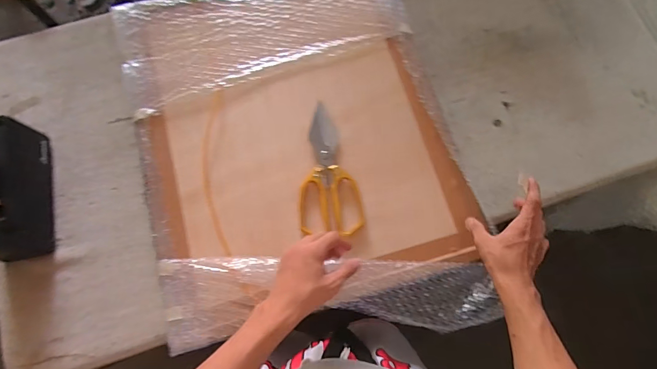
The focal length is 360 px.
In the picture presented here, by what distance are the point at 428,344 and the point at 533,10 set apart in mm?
721

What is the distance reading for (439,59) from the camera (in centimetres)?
66.1

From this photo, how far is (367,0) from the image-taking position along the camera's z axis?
674 mm

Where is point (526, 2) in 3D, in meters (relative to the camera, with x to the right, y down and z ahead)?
(0.383, -0.352, 0.699)

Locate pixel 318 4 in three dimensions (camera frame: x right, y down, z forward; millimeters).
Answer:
(-20, -336, 674)

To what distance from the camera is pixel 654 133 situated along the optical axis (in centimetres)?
63.6

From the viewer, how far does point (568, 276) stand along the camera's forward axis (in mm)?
1390

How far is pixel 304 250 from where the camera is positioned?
423 millimetres

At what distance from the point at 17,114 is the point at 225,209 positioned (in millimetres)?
419

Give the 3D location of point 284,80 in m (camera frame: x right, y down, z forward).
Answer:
(-0.077, -0.181, 0.630)

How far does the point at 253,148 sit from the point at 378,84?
246 mm

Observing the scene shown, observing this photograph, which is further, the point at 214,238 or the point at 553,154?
the point at 553,154

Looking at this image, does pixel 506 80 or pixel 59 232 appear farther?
pixel 506 80

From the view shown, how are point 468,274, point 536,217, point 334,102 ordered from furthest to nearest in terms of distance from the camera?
point 334,102 > point 468,274 > point 536,217

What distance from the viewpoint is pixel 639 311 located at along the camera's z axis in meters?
1.356

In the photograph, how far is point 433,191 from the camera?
59.3cm

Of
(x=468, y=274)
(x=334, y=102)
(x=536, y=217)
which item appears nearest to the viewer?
(x=536, y=217)

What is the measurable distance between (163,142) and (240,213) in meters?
0.184

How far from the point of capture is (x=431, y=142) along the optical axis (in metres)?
0.599

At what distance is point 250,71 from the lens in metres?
0.639

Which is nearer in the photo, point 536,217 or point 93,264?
point 536,217

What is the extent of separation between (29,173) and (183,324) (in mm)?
346

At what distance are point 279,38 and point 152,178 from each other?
33.1 centimetres
